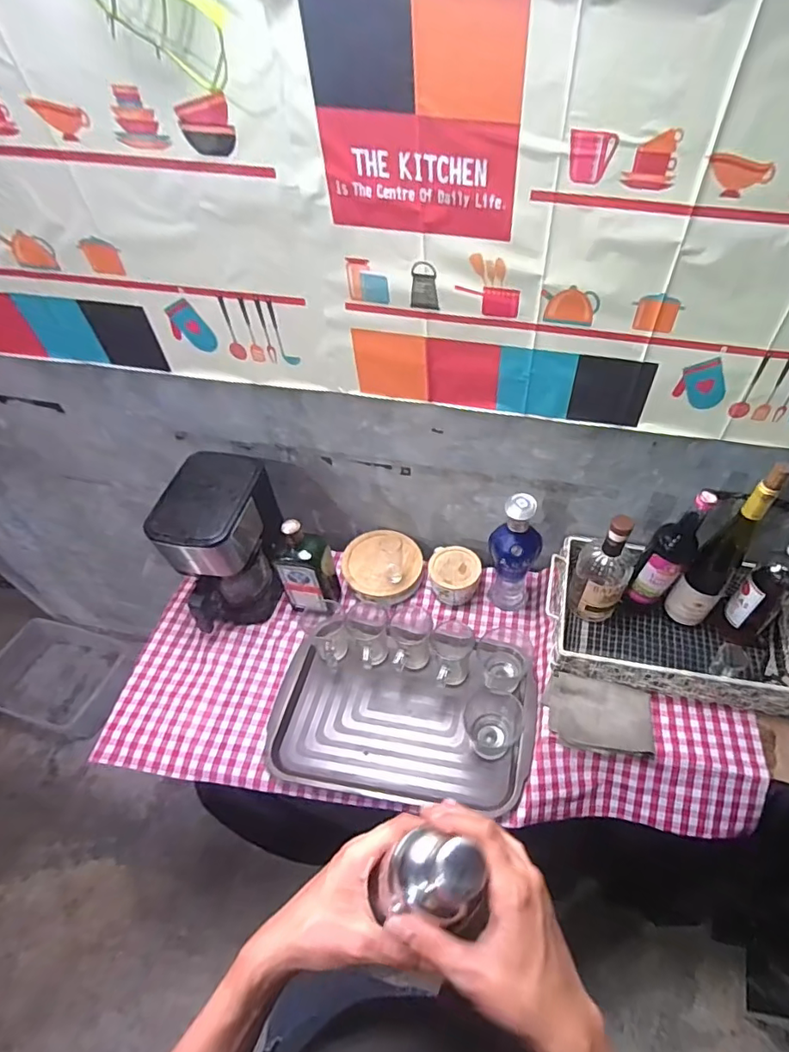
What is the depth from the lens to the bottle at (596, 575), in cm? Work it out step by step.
Edges: (623, 515), (584, 620)
True span across the line of sight ≈ 18.8 cm
Apparent span = √((623 - 584)² + (620 - 515)²) = 112 px
Focal length ≈ 520 px
Distance from the camera = focal length · true span / apparent span = 520 · 18.8 / 112 = 87.3 cm
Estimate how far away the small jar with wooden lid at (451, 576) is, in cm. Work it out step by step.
Edges: (454, 545), (454, 607)
True span across the line of sight ≈ 11.8 cm
Apparent span = 607 - 545 = 62 px
Distance from the camera = focal length · true span / apparent span = 520 · 11.8 / 62 = 99.0 cm
